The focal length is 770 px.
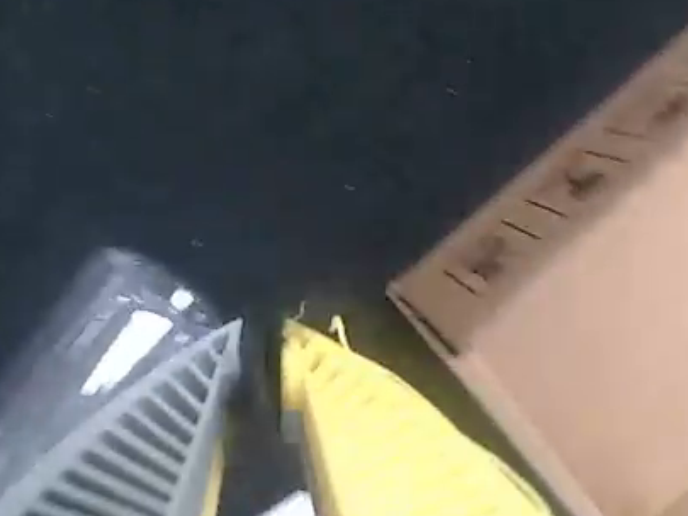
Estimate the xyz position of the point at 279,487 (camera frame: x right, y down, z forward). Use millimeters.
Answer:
(-20, 72, 243)

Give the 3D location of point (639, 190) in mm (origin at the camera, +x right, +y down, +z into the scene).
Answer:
(75, -17, 198)

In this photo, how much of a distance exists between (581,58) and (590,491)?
0.487 ft

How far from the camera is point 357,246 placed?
9.08 inches

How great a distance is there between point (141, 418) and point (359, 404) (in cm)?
3.1

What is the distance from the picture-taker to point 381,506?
3.62 inches

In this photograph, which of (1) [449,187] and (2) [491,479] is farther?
(1) [449,187]

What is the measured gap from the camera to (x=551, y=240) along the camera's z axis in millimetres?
203

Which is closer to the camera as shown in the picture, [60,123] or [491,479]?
[491,479]

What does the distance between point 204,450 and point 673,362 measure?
0.216 m

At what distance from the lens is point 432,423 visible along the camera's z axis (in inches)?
4.26

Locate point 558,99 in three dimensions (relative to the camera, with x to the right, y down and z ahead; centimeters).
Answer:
(6.5, -4.8, 23.5)

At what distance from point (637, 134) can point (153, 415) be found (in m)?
0.163

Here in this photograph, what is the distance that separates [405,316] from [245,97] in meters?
0.083

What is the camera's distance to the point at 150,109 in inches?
8.12

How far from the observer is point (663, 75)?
0.230 meters

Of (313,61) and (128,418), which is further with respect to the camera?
(313,61)

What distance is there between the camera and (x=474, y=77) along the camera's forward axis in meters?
0.226

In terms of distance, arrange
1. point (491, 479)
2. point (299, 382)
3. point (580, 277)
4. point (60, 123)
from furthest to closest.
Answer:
point (580, 277) → point (60, 123) → point (299, 382) → point (491, 479)

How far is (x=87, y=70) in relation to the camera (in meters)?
0.200

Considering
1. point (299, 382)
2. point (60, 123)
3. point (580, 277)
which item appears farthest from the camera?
point (580, 277)

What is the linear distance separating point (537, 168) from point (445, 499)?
15.9 cm

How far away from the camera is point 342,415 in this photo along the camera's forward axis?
11.1 centimetres
